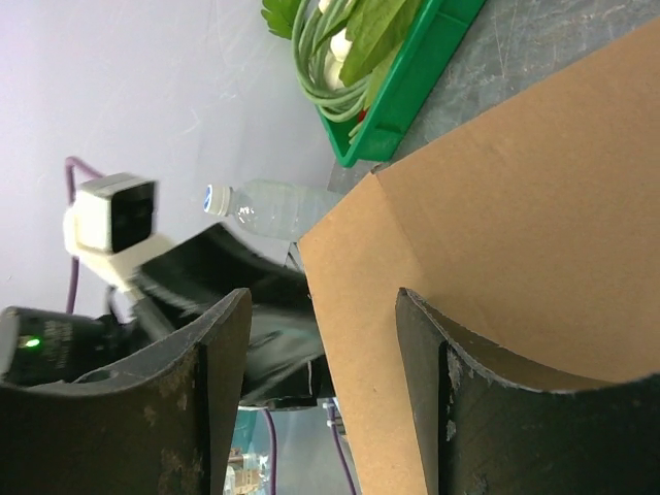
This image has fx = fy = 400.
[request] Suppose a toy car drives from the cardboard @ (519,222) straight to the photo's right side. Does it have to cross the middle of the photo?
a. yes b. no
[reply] b
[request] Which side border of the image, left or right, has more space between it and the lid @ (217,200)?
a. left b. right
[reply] b
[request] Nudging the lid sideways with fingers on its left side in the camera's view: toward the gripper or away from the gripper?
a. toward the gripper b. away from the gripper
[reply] a
